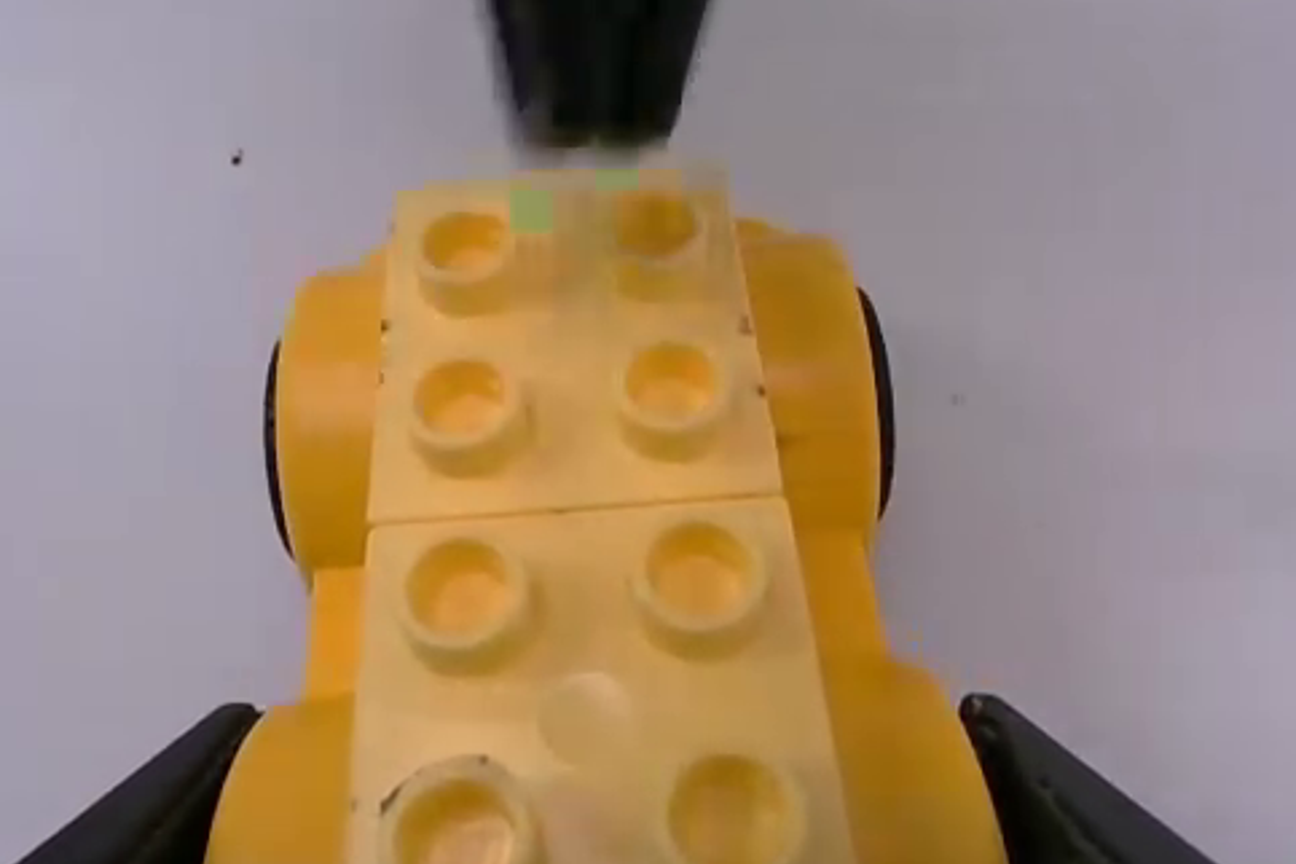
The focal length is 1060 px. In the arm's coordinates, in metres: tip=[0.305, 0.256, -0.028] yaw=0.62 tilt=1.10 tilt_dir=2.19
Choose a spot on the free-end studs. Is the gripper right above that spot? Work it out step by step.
Free-end studs: at (468, 406)
Going straight down, the gripper lands at: (606, 760)
Gap right in the picture ≈ -0.010 m
Gap up in the picture ≈ 0.018 m
Picture right, in the arm's axes = (cos(yaw), sin(yaw)) = (cos(0.62), sin(0.62)) = (0.814, 0.581)
Picture up, in the arm's axes = (-sin(yaw), cos(yaw)) = (-0.581, 0.814)
Move = gap right × picture right + gap up × picture up = -0.010 × (0.814, 0.581) + 0.018 × (-0.581, 0.814) = (-0.019, 0.009) m
Goal = tip + move = (0.305, 0.256) + (-0.019, 0.009) = (0.286, 0.265) m
Distance to move = √((-0.019)² + 0.009²) = 0.021 m
Lined up (within 0.02 m)? 0.021 ≥ 0.02, so no
